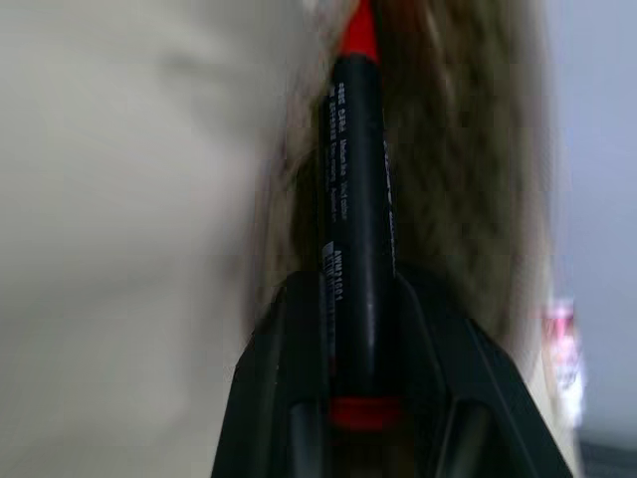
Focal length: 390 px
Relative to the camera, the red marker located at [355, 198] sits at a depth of 103 millimetres.
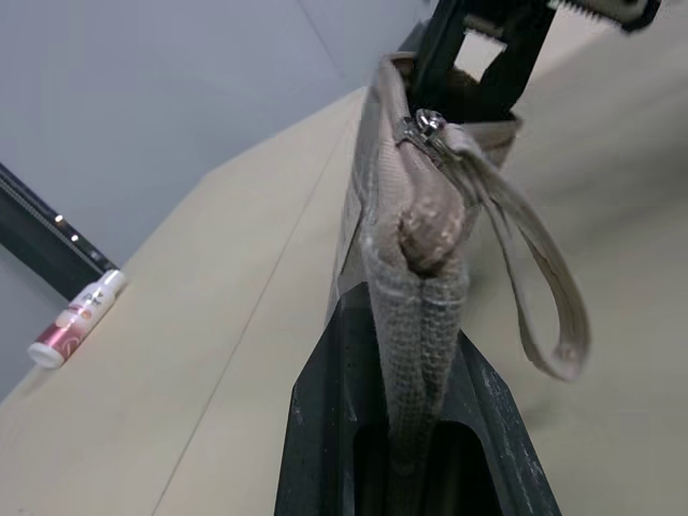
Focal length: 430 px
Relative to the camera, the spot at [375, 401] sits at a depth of 62 millimetres.
